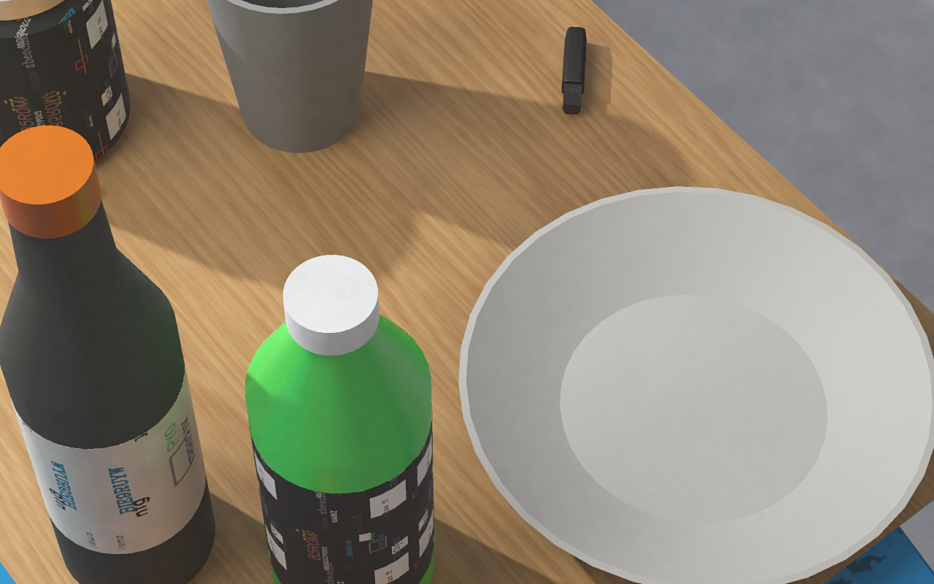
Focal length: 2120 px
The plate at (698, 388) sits 856 mm from the camera.
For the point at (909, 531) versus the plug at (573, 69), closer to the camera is the plug at (573, 69).
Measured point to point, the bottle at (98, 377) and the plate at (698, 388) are 274 mm apart.
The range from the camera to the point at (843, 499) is 817 mm.
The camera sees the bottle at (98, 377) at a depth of 684 mm.
